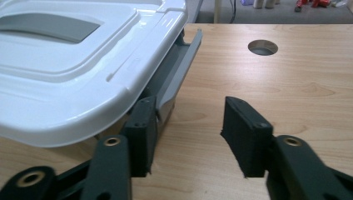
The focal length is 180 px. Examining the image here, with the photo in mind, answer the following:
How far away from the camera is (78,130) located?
0.361 feet

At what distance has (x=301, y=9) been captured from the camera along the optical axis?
1.695m

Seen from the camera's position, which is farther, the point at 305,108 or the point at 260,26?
the point at 260,26

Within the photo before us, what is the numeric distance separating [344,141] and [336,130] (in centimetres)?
1.4

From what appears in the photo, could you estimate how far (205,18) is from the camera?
1702 millimetres

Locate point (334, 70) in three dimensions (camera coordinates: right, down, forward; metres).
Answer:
(0.235, -0.044, 0.265)

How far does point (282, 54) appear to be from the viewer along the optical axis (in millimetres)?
302

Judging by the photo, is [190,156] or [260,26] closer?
[190,156]

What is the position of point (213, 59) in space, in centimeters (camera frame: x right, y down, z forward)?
(6.6, -7.1, 31.3)

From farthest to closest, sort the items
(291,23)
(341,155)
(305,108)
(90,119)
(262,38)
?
(291,23)
(262,38)
(305,108)
(341,155)
(90,119)

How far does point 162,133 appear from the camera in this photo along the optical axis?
22.7 centimetres

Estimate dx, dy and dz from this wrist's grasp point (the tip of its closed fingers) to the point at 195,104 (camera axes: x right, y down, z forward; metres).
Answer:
(0.019, -0.003, 0.139)

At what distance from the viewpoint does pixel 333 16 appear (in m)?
1.562

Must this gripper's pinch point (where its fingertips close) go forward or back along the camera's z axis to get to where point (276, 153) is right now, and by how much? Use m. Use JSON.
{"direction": "back", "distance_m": 0.045}

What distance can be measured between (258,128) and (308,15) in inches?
82.15

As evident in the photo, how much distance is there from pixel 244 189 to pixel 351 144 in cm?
12.8

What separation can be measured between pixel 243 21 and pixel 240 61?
5.220 ft

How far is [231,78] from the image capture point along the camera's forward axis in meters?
0.278

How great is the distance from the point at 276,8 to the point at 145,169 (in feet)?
7.103

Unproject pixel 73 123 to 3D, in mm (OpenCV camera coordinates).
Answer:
(-61, 14, 108)

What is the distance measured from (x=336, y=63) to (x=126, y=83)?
326mm

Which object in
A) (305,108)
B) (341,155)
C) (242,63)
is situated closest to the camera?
(341,155)

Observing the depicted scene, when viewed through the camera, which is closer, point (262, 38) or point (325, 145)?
point (325, 145)

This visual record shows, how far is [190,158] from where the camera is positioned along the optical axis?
0.201m

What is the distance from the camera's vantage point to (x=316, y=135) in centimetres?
20.3

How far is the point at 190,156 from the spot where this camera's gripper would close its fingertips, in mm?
105

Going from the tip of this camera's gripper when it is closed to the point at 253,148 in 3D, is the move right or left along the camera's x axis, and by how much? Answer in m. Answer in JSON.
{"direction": "right", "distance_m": 0.023}
